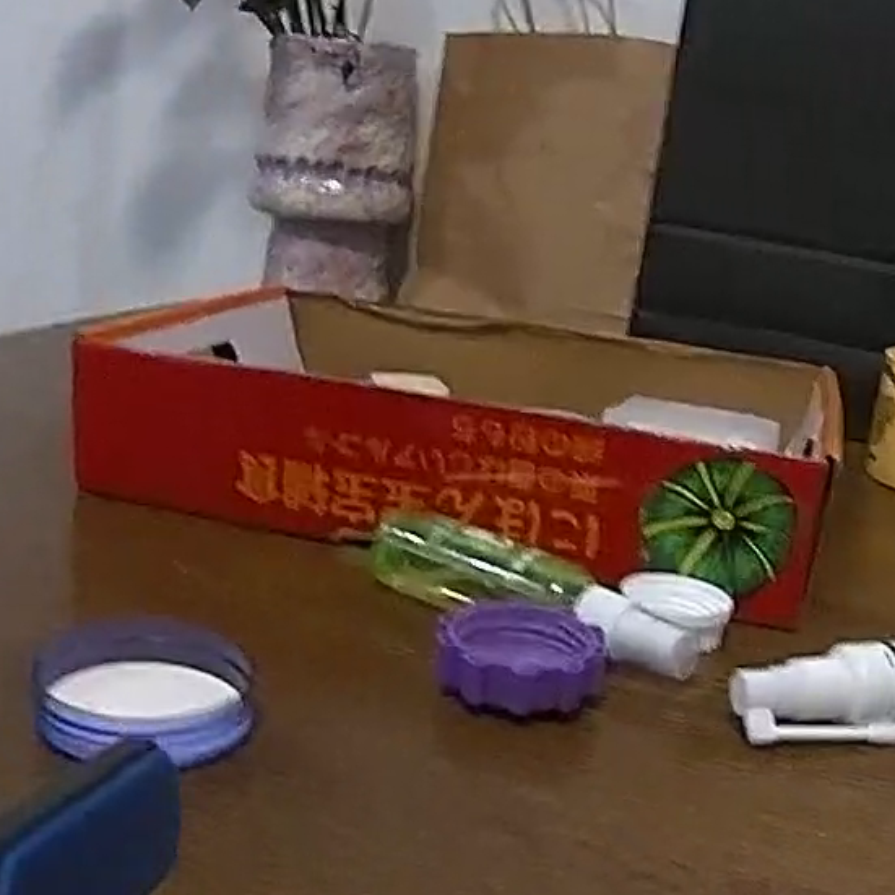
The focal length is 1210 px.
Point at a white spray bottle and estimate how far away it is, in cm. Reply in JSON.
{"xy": [874, 686], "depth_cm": 37.5}
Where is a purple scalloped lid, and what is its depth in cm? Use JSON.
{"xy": [520, 657], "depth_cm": 36.6}
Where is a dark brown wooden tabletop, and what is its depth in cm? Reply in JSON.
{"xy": [492, 889], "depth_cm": 28.1}
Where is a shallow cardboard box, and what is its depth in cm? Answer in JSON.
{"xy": [444, 475], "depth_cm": 47.1}
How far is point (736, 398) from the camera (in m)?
0.66
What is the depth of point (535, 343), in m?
0.68
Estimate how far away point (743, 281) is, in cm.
83.0
